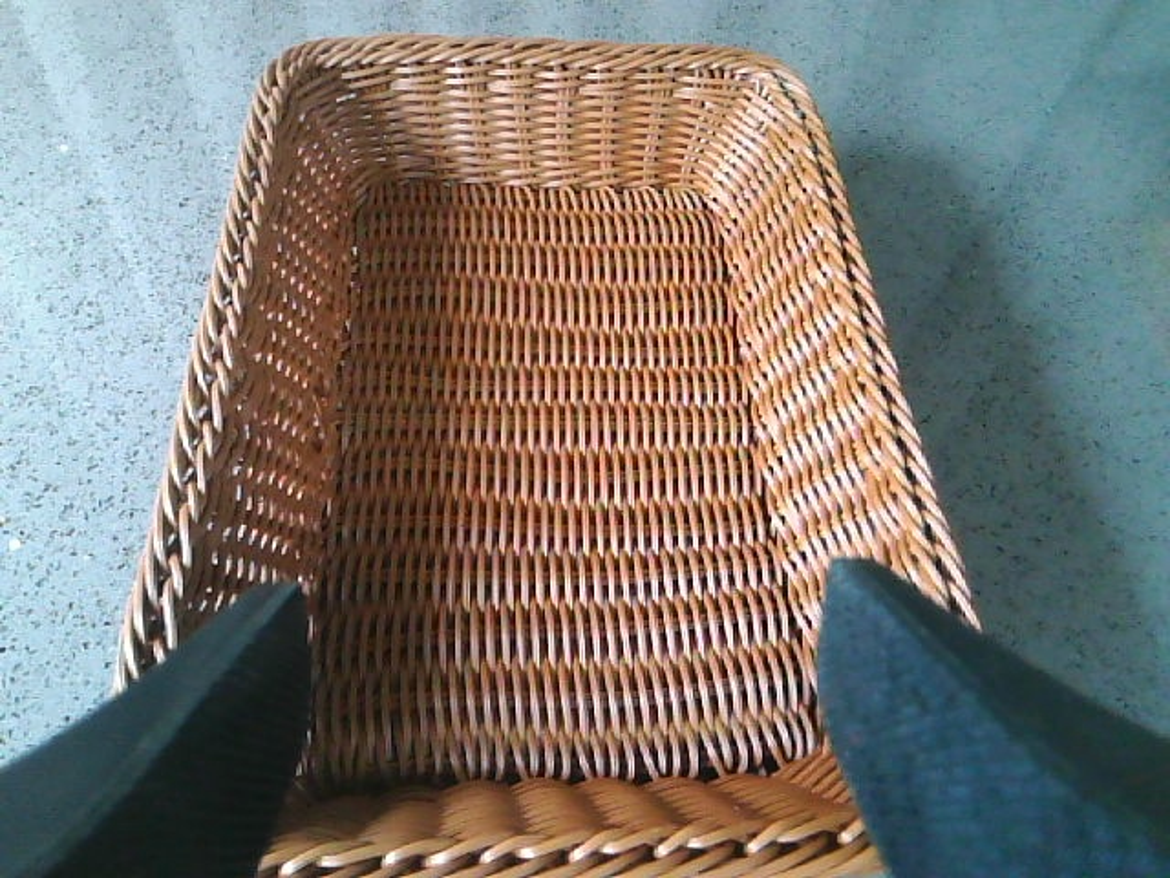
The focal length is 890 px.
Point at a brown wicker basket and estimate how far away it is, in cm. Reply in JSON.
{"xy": [542, 392], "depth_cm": 36.9}
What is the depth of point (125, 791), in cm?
6.7
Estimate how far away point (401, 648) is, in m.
0.306
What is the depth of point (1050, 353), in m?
0.414
